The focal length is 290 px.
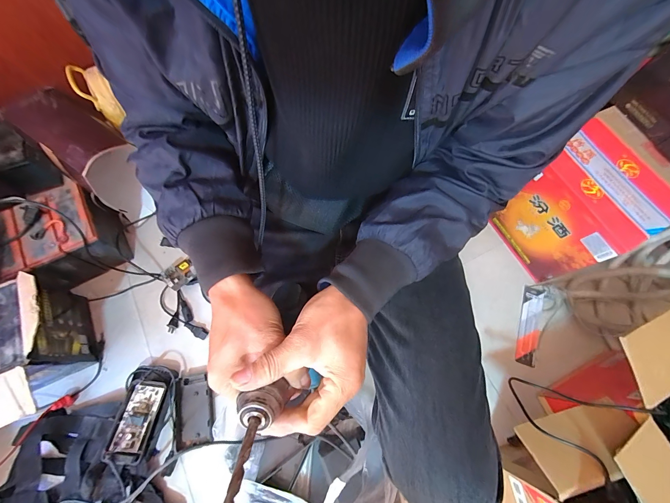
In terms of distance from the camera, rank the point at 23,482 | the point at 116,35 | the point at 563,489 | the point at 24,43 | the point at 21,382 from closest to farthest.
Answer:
the point at 116,35 → the point at 563,489 → the point at 21,382 → the point at 23,482 → the point at 24,43

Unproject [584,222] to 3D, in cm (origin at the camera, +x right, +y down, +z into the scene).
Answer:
(60.5, -6.9, 70.0)

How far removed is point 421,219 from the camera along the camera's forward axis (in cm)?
28.1

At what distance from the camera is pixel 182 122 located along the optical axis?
12.12 inches

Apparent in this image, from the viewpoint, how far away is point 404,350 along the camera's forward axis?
0.331m

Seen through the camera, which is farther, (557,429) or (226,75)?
(557,429)

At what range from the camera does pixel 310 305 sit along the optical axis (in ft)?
0.863

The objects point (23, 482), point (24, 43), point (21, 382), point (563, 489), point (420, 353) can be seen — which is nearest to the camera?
point (420, 353)

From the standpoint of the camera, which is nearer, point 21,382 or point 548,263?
point 21,382

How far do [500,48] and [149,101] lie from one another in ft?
1.010

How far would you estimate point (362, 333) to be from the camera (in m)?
0.260

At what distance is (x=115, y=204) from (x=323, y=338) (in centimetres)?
85.2

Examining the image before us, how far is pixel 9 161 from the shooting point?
853mm

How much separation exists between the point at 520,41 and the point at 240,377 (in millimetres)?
318

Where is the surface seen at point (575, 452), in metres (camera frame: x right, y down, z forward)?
(0.432, 0.360, 0.518)

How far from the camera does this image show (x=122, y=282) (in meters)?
0.838

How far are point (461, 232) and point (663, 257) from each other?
978 mm

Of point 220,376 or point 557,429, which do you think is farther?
point 557,429

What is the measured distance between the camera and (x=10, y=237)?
2.253 ft

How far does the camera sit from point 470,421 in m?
0.293

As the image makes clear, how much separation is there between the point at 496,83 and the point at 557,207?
26.92 inches

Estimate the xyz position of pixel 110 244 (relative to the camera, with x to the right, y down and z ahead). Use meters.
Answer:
(-0.589, -0.018, 0.758)

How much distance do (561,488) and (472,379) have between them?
0.393m
